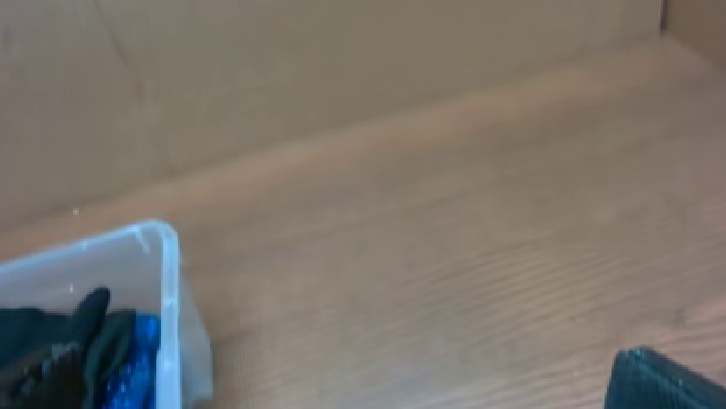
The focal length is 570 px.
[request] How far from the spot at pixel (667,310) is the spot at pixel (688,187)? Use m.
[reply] 0.149 m
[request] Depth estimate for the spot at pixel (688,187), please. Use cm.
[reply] 56.4 cm
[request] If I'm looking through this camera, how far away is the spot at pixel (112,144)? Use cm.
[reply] 66.4 cm
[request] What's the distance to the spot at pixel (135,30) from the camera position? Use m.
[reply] 0.585 m
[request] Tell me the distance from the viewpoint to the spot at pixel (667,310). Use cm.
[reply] 48.1 cm
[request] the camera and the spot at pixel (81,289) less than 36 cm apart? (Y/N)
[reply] N
